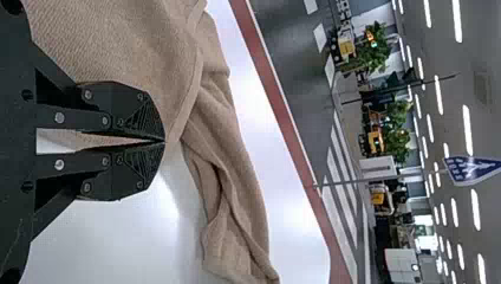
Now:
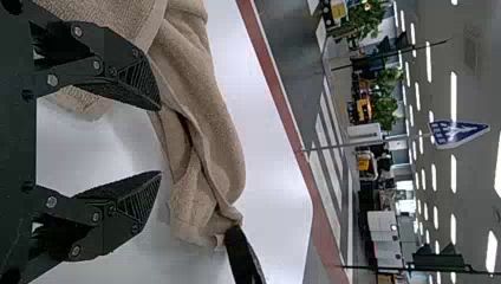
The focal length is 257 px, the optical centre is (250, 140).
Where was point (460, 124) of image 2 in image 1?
[477, 161]
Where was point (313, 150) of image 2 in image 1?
[326, 186]
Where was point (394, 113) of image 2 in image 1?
[406, 144]
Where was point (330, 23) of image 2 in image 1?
[338, 59]
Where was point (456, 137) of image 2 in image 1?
[474, 174]
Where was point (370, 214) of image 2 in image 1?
[388, 252]
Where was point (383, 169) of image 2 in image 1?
[399, 203]
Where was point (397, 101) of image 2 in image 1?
[409, 132]
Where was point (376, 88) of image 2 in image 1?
[387, 120]
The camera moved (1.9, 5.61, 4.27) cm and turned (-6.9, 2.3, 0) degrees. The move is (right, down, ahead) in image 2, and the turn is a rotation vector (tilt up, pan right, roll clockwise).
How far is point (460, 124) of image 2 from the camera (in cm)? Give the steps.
Match in image 1: (477, 161)
Lens distortion: small
Corrected for the turn = (477, 161) rotated by (6.9, -2.3, 0) degrees = (459, 130)
Disparity in y = 130 - 124 = 6 px, too small to triangulate
Depth by eye ≈ 271.1 cm
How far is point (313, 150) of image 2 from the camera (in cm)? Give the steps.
Match in image 1: (326, 186)
Lens distortion: small
Corrected for the turn = (326, 186) rotated by (6.9, -2.3, 0) degrees = (314, 154)
Disparity in y = 154 - 150 = 4 px, too small to triangulate
Depth by eye ≈ 411.3 cm
